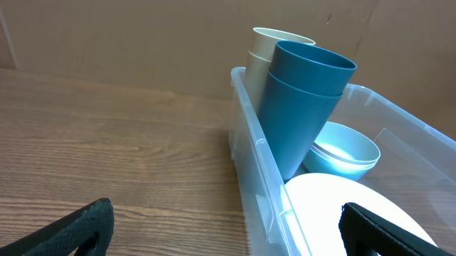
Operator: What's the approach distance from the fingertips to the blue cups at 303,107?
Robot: 0.163 m
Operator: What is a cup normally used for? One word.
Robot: Drinking
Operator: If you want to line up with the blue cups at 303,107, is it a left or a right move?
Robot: right
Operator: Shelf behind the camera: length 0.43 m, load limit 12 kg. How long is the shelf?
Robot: The shelf is 0.43 m long.
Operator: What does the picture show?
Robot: A clear plastic bin holding stacked blue and cream cups, light blue bowls and a white plate sits on a wooden surface, with dark gripper fingers at the bottom edge.
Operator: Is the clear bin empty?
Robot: No, the clear bin has dishes in it.
